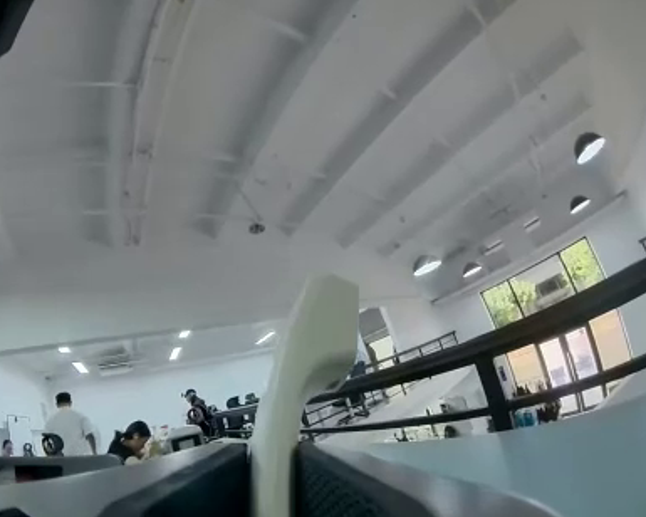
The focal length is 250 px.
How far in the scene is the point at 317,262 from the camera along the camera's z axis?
5023 mm

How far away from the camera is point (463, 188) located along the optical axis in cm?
485.7

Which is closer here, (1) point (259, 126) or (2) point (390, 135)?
(1) point (259, 126)

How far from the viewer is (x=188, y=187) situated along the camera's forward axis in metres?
3.033

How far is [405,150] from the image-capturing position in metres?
3.916

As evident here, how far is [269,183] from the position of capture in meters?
3.656

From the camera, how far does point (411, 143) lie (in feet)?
12.605

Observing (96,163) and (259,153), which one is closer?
(96,163)

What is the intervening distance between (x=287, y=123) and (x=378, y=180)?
1911 millimetres

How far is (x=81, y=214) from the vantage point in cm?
238.4

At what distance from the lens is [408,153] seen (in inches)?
157.26

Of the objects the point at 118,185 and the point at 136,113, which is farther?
the point at 118,185

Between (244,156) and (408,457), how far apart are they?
3.340 m

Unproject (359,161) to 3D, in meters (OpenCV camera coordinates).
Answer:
(0.563, -1.442, 3.863)

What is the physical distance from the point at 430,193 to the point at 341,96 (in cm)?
261.1

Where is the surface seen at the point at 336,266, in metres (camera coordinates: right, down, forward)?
(0.276, 0.149, 5.254)

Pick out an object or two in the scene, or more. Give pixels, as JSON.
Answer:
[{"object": "handset", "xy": [296, 430]}]

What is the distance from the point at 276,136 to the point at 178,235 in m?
2.101
